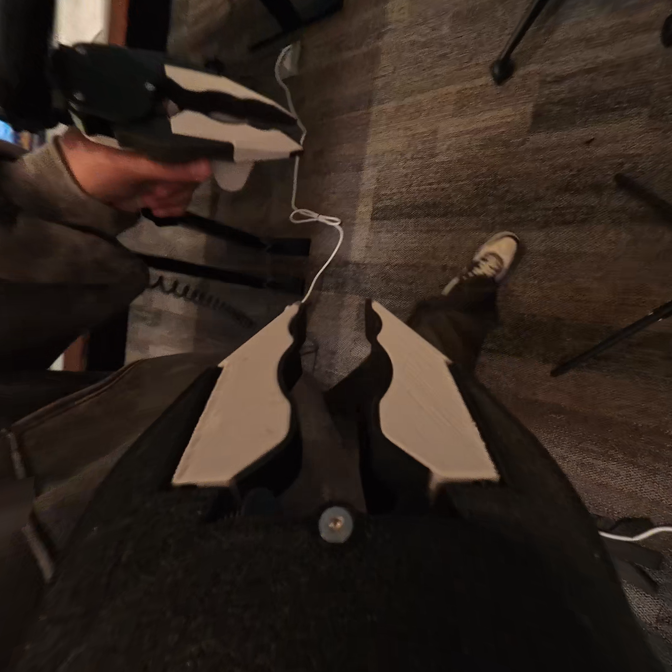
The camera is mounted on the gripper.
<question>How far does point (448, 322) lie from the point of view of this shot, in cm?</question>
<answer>About 60.2 cm.</answer>
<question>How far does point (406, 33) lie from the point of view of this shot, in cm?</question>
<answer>About 111.0 cm.</answer>
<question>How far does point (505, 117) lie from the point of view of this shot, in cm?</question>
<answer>About 94.0 cm.</answer>
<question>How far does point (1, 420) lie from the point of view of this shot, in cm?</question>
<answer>About 21.9 cm.</answer>
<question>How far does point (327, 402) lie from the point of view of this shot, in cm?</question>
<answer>About 37.5 cm.</answer>
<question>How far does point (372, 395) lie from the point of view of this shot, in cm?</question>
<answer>About 36.1 cm.</answer>
